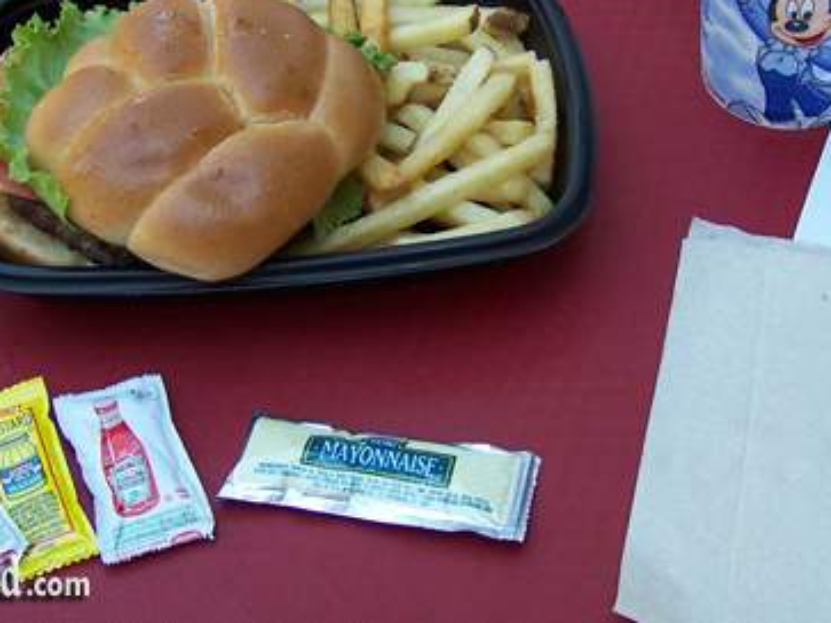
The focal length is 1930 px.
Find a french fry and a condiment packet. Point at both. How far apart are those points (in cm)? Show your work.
French fry: at (431, 198), depth ≈ 67.2 cm
Condiment packet: at (385, 477), depth ≈ 62.8 cm
Difference across the image ≈ 9.0 cm
Depth difference = 67.2 - 62.8 = 4.4 cm
Distance = √(difference across the image² + depth difference²) = √(9.0² + 4.4²) = 10.0 cm
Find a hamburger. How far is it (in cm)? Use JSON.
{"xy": [163, 131], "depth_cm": 65.6}
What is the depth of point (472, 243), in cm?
65.7
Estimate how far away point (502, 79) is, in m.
0.70
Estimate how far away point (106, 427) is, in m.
0.65
